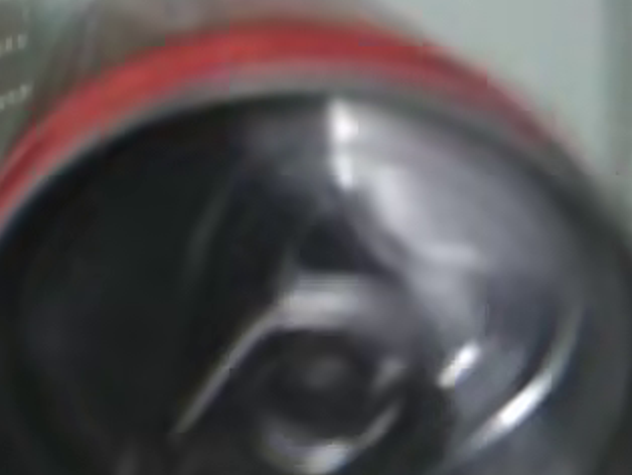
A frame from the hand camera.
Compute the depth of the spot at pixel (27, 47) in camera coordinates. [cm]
Roughly 19.6 cm from the viewpoint.
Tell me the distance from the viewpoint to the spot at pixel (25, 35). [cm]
Estimated at 19.5 cm.
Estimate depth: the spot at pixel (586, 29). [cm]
About 21.1 cm from the camera.
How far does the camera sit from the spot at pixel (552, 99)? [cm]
Roughly 21.4 cm.
